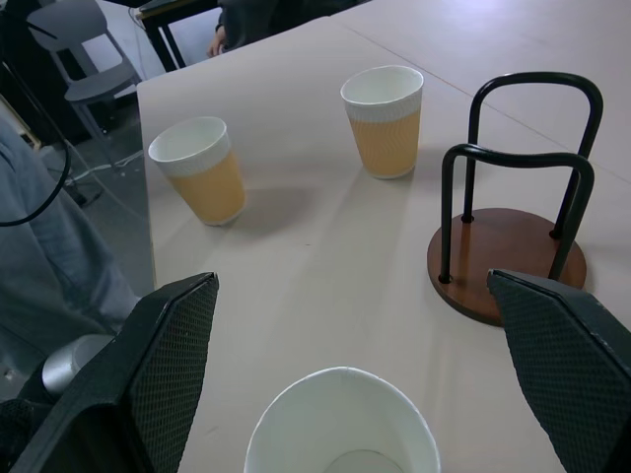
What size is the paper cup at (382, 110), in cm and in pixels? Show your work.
True size ≈ 10.2 cm
Endpoints: (382, 67), (382, 177)
Size in pixels = 177 − 67 = 110 px
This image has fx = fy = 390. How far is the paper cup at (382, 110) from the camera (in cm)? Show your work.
Distance from the camera = focal length × true size / size in pixels = 390 × 10.2 / 110 = 36.2 cm
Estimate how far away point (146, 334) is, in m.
0.07
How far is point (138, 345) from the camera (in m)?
0.07
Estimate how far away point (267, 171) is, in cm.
43.4
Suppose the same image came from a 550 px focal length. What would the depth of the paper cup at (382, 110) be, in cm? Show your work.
Distance from the camera = focal length × true size / size in pixels = 550 × 10.2 / 110 = 51.0 cm
